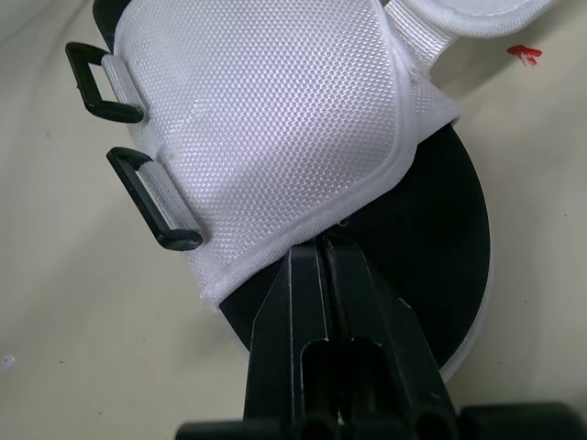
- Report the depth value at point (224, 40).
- It's roughly 0.106 meters from the lens.
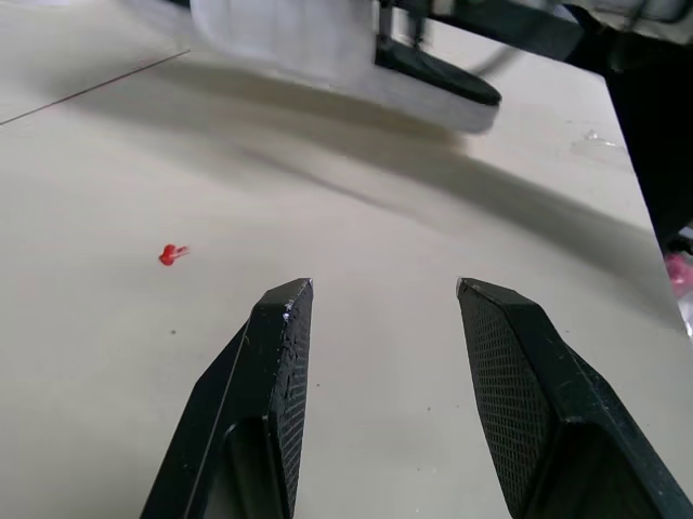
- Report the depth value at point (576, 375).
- It's roughly 0.062 meters from the lens.
